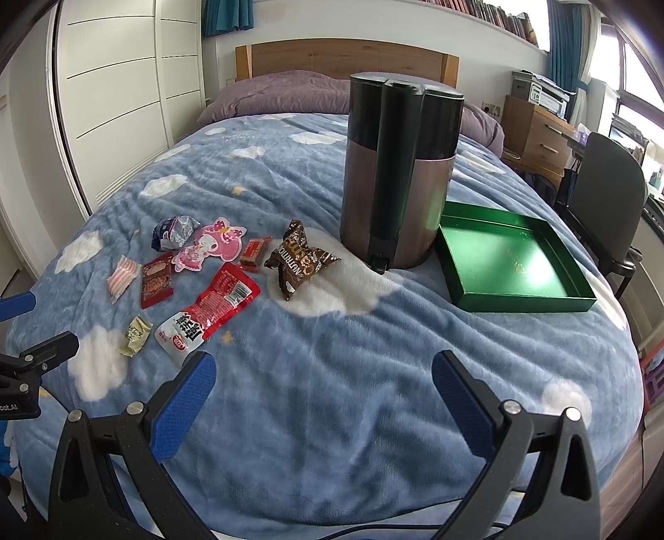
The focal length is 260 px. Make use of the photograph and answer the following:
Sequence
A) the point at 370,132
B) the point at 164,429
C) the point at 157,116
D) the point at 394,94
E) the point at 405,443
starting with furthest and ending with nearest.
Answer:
the point at 157,116, the point at 370,132, the point at 405,443, the point at 394,94, the point at 164,429

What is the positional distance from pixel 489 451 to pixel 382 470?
0.512 feet

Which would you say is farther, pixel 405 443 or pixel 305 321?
pixel 305 321

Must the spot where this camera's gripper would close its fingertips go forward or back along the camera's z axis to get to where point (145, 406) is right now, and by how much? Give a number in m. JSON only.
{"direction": "back", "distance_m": 0.067}

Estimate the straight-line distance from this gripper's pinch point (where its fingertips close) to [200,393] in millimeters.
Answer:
67

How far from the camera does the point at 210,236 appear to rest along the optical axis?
0.353 metres

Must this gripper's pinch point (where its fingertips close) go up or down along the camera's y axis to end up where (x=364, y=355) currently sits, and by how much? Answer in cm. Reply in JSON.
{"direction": "down", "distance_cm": 3.8}

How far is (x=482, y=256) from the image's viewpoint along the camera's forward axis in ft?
1.142

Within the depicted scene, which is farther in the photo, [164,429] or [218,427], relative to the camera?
[218,427]

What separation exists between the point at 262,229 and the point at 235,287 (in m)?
0.116

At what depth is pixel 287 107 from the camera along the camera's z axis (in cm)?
103.3

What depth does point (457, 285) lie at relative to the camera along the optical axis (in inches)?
10.90

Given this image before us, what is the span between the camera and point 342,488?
159mm

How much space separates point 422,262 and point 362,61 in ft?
5.501

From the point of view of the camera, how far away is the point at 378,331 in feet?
0.845

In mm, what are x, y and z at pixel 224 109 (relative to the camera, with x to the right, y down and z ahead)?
(-522, -881, 1044)

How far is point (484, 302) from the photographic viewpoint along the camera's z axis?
0.862 feet

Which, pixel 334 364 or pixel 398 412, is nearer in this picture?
pixel 398 412

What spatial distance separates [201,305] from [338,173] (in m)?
0.386

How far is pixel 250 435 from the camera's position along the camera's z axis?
0.187 metres

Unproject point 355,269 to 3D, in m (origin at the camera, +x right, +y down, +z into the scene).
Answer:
(0.038, -0.010, 0.305)

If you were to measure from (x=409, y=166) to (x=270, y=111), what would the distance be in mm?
1181

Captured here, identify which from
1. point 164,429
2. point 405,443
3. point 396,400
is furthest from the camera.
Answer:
point 396,400

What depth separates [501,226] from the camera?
408 mm

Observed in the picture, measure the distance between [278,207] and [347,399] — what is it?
0.321 metres

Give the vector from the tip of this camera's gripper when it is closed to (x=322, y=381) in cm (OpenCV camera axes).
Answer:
(-0.3, 5.7, 9.1)

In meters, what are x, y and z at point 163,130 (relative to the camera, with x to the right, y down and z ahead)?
(-0.942, -0.867, 1.091)
